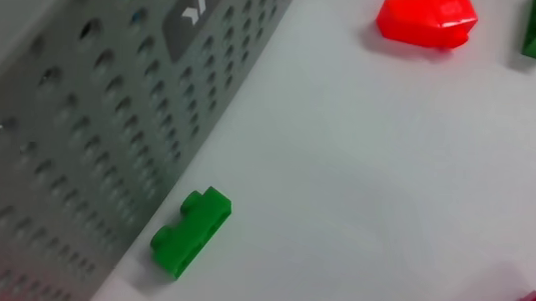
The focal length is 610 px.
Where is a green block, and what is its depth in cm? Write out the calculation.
Pixel: (188, 232)
Edges: (159, 265), (219, 192)
Apparent span = √((219 − 159)² + (265 − 192)²) = 94 px
Actual span ≈ 3.2 cm
Distance from the camera = focal length × actual span / apparent span = 610 × 3.2 / 94 = 20.8 cm
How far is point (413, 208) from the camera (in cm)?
22.4
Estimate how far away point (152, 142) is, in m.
0.16
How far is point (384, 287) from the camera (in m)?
0.21
